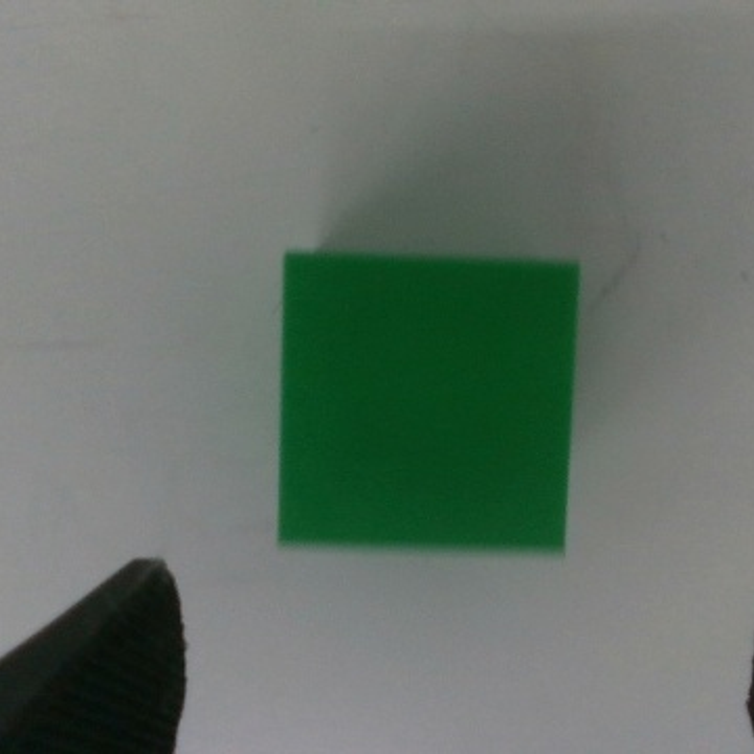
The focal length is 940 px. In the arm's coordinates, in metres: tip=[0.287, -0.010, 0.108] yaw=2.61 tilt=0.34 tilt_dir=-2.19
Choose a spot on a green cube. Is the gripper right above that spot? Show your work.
Green cube: pixel (426, 398)
Where the gripper would land: (446, 571)
Gap right in the picture: about -0.004 m
Gap up in the picture: about 0.029 m
Picture right, in the arm's axes = (cos(yaw), sin(yaw)) = (cos(2.61), sin(2.61)) = (-0.862, 0.507)
Picture up, in the arm's axes = (-sin(yaw), cos(yaw)) = (-0.507, -0.862)
Move = gap right * picture right + gap up * picture up = -0.004 * (-0.862, 0.507) + 0.029 * (-0.507, -0.862) = (-0.011, -0.027) m
Target = tip + move = (0.287, -0.010) + (-0.011, -0.027) = (0.276, -0.037) m
Length of the move = sqrt((-0.011)^2 + (-0.027)^2) = 0.029 m
Lined up (within 0.02 m)? 0.029 >= 0.02, so no
